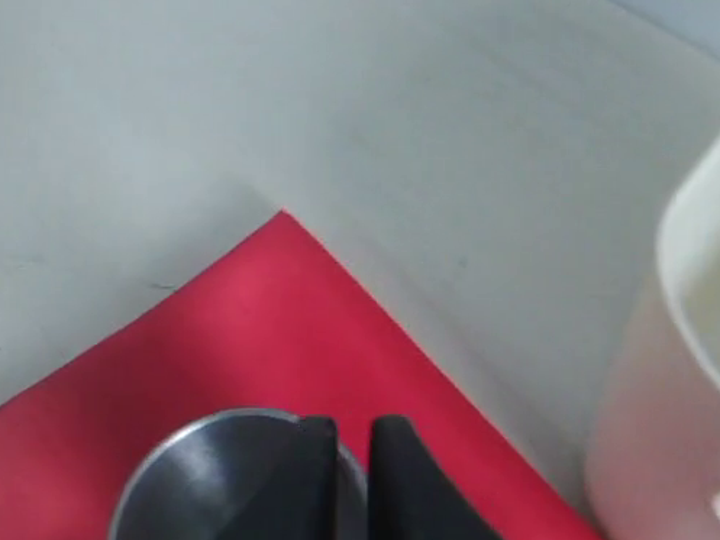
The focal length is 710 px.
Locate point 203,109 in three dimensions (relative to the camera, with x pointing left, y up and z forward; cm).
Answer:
(9.4, 9.6, 42.8)

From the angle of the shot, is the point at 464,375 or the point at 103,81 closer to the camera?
the point at 464,375

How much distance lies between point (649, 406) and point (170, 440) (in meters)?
0.140

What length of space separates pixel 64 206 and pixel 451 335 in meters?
0.217

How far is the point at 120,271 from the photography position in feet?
1.172

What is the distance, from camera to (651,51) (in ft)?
1.474

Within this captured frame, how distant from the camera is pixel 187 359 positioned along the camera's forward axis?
0.312 metres

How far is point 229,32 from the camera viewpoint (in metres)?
0.473

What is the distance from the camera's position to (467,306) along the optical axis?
340mm

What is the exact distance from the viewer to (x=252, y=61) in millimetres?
454

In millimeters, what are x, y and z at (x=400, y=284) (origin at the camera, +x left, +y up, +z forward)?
(-20, -7, 349)

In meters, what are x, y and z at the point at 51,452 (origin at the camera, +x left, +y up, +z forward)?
(0.126, -0.075, 0.292)

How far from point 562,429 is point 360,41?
0.284m

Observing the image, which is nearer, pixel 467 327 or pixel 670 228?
pixel 670 228

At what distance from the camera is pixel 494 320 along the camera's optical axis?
13.19 inches

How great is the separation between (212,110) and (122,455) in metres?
0.219

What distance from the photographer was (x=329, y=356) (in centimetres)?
31.4

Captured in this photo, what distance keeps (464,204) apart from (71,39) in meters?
0.286

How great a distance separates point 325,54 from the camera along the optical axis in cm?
45.8

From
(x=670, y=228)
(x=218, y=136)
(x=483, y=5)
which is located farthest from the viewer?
(x=483, y=5)

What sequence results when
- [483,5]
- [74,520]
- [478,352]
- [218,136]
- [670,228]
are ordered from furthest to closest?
1. [483,5]
2. [218,136]
3. [478,352]
4. [74,520]
5. [670,228]

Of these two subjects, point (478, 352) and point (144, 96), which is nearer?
point (478, 352)

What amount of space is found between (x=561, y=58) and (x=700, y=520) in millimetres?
318
